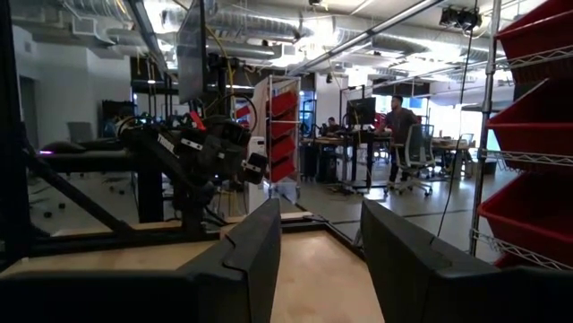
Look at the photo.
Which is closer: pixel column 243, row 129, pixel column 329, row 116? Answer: pixel column 243, row 129
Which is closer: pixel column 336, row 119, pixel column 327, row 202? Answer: pixel column 327, row 202
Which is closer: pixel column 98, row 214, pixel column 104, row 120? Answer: pixel column 98, row 214
